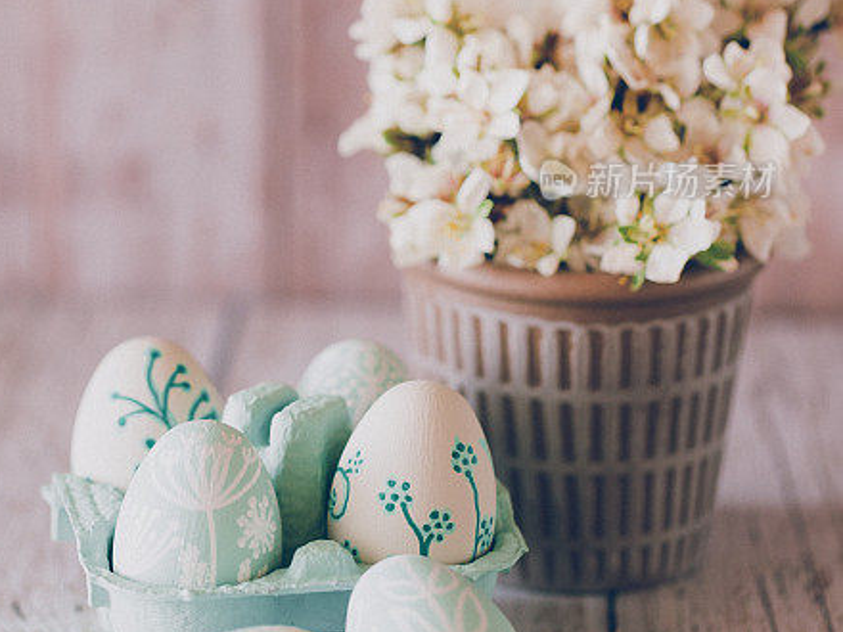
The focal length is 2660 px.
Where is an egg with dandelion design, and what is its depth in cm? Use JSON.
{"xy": [414, 479], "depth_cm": 67.7}
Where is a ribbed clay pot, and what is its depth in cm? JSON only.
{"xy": [591, 408], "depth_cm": 74.2}
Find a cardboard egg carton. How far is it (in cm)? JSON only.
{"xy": [230, 604], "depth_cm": 66.5}
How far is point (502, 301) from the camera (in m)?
0.739
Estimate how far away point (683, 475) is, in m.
0.761
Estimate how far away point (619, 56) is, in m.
0.711
